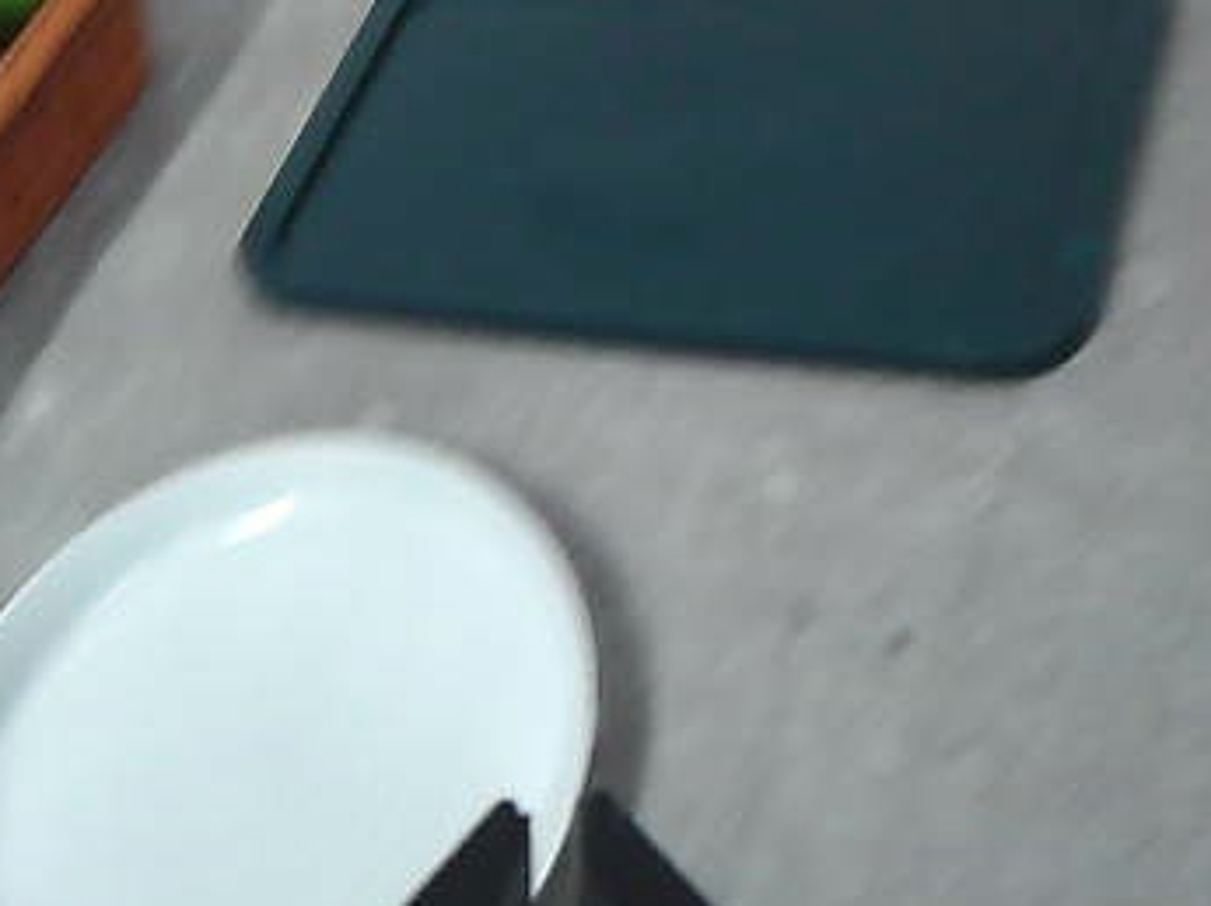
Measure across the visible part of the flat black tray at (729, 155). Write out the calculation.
Real size ≈ 26.7 cm
Opposite edges: (288, 157), (1139, 157)
Apparent size = 1139 − 288 = 851 px
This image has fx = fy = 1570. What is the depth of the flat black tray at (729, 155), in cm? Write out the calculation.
Distance = focal length × real size / apparent size = 1570 × 26.7 / 851 = 49.3 cm
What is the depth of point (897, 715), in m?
0.356
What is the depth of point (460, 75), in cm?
53.0
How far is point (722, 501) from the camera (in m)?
0.404
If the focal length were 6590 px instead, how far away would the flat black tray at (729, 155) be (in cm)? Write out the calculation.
Distance = focal length × real size / apparent size = 6590 × 26.7 / 851 = 206.8 cm
